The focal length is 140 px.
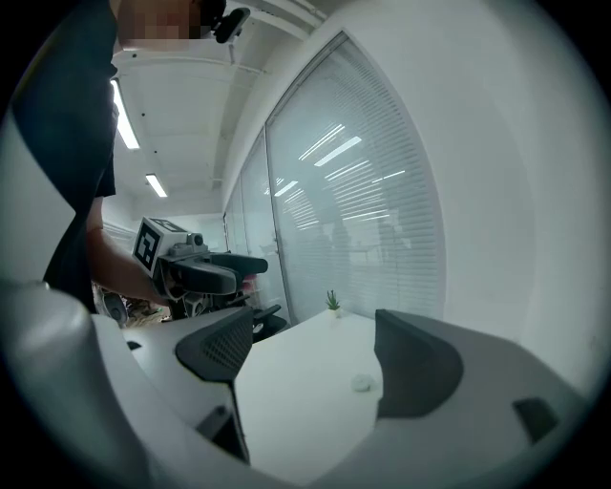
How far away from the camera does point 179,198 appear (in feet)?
12.235

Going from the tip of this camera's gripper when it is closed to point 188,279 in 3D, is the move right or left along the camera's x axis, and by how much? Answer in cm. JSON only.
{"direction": "left", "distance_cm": 12.6}

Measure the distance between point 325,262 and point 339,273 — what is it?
109 mm

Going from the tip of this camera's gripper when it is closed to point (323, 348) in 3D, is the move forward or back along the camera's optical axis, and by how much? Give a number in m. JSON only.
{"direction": "forward", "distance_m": 0.326}

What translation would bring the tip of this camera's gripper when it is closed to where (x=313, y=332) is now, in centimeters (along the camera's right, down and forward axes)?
(2.9, 33.4, 43.0)

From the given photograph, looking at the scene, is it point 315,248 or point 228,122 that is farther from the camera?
point 228,122

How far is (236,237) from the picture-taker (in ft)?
8.759

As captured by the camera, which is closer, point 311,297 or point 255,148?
point 311,297

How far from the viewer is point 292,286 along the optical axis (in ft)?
3.573

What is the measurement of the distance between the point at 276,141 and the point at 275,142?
13 mm

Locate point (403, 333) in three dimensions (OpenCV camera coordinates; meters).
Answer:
(0.044, 0.044, 0.053)

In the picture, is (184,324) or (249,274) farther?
(249,274)

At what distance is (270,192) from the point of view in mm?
1185

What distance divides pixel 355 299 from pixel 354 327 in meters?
0.142

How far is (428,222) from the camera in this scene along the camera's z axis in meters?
0.379

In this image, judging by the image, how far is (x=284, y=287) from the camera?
114.6 cm

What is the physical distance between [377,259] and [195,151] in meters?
4.017

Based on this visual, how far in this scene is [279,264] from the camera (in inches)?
46.45

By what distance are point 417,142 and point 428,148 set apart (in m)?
0.043

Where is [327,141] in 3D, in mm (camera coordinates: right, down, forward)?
(100, -499, 651)

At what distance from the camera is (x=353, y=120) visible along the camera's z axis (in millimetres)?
518

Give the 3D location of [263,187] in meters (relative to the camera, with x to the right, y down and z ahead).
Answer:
(-0.444, -0.510, 1.337)

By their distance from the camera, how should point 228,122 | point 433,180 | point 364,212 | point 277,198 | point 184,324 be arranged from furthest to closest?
1. point 228,122
2. point 277,198
3. point 364,212
4. point 433,180
5. point 184,324

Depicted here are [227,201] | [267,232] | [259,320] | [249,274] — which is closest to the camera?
[249,274]

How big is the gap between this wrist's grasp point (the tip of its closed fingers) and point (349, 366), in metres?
0.404

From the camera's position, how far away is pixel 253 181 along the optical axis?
155.9cm

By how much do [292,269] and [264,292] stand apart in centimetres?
78.8
